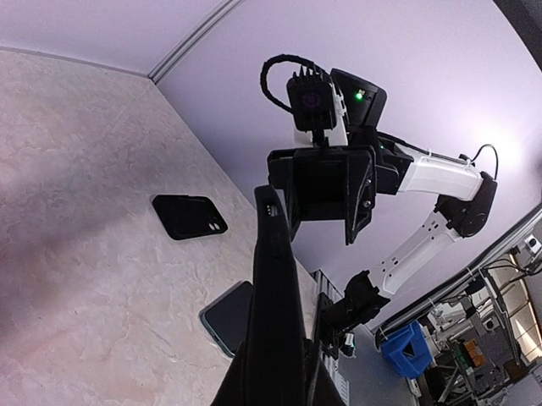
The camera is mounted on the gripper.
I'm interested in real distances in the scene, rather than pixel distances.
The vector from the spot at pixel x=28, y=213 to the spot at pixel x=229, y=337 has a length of 27.8 centimeters.
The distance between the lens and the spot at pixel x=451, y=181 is 40.0 centimeters.
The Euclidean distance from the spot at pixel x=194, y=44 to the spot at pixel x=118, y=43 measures 25.4 centimeters.
